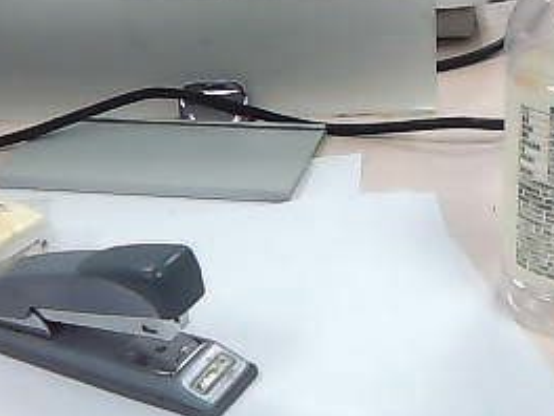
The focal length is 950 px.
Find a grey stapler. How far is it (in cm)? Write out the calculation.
Location: (93, 318)
Endpoints: (88, 383), (135, 243)
Size in pixels = √((135 − 88)² + (383 − 243)²) = 148 px
True size ≈ 6.1 cm
Depth = focal length × true size ÷ size in pixels = 950 × 6.1 ÷ 148 = 39.2 cm
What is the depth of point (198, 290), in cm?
36.4
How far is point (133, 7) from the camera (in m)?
0.59
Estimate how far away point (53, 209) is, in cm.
52.0
